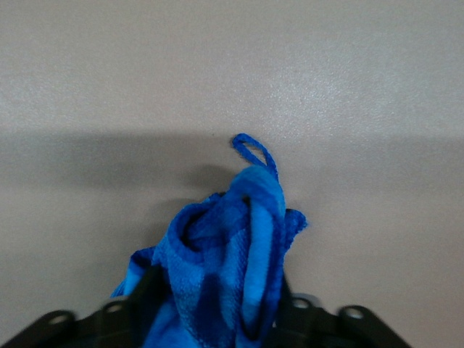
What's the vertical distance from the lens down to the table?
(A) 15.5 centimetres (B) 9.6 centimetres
A
